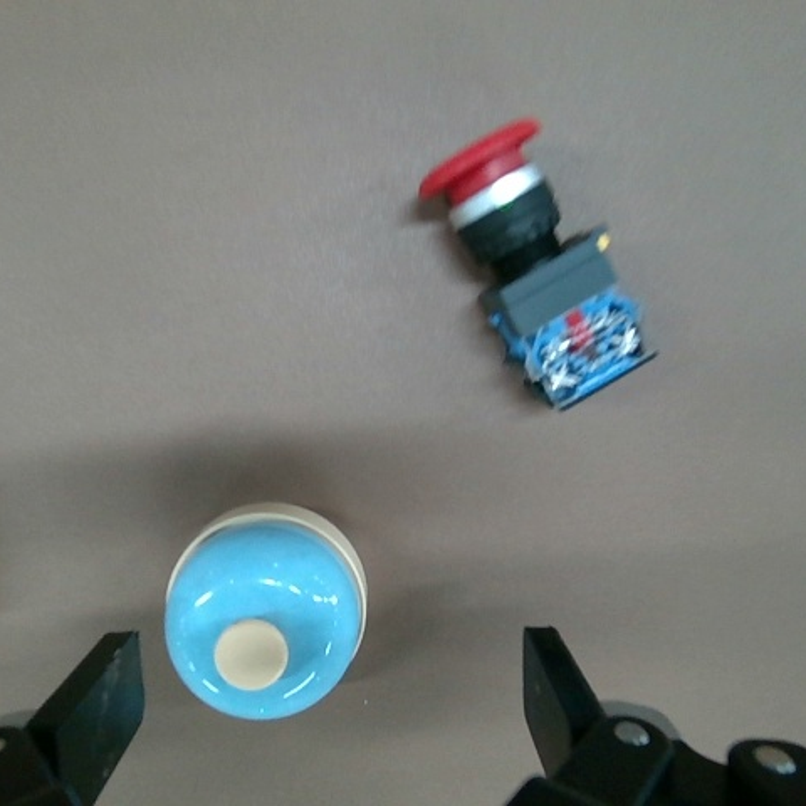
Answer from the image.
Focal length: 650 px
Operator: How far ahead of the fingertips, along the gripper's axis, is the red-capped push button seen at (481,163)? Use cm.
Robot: 2.2 cm in the pointing direction.
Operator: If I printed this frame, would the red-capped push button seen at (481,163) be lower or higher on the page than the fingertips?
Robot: In the frame, the red-capped push button seen at (481,163) appears higher than the fingertips.
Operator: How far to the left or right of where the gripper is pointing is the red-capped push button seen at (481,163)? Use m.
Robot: About 0.039 m right.
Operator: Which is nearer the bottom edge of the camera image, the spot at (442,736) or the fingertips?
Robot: The spot at (442,736) is nearer the bottom of the camera image than the fingertips.
